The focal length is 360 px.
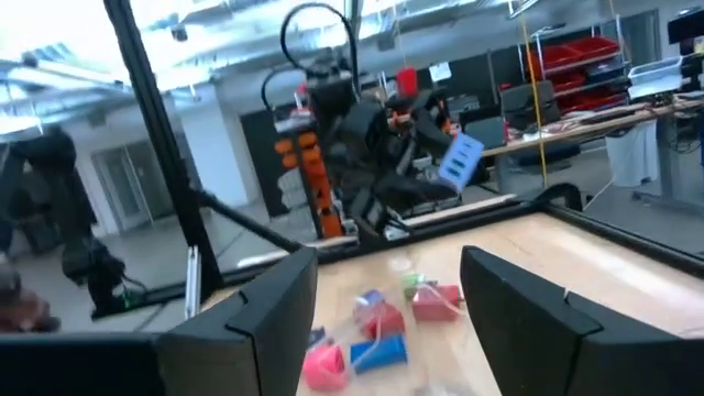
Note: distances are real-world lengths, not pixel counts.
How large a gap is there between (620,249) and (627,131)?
320.6cm

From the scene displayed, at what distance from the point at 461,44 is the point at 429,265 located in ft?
16.485

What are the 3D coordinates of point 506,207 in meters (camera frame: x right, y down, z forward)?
(0.333, 0.015, 0.772)

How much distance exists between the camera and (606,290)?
1.393ft

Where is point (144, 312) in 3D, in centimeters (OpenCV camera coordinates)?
(-47.6, 25.6, 80.2)

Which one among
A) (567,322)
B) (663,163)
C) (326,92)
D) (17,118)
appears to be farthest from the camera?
(17,118)

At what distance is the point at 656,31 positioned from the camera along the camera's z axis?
4477 mm

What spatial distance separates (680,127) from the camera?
2506 millimetres

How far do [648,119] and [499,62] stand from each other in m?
2.909

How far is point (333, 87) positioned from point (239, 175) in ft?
16.024

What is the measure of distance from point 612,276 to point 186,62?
550.7 centimetres

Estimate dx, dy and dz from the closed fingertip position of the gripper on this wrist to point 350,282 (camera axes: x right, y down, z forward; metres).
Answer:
(-0.017, 0.128, 0.529)

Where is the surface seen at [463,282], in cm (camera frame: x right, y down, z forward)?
(3.2, 2.4, 10.4)

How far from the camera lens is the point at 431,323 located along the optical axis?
1.489 ft

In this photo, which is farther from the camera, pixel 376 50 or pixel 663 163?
pixel 376 50

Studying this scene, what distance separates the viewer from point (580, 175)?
3.563 m

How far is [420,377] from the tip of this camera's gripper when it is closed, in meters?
0.309

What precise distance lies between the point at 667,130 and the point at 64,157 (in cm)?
334.9

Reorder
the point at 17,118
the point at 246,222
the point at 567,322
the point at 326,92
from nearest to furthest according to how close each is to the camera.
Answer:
the point at 567,322 → the point at 326,92 → the point at 246,222 → the point at 17,118

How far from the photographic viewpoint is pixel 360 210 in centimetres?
39.3

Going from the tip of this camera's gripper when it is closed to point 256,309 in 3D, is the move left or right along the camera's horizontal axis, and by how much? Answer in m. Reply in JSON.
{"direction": "left", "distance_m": 0.029}

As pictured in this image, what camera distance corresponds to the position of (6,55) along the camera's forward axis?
3943 mm

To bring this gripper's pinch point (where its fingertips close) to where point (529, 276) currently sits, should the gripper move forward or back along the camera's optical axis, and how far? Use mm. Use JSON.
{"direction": "back", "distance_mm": 28}

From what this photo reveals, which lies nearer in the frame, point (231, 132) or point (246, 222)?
point (246, 222)

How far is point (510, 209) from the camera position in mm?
742

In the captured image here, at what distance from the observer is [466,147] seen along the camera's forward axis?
0.344m

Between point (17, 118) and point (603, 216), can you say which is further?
point (17, 118)
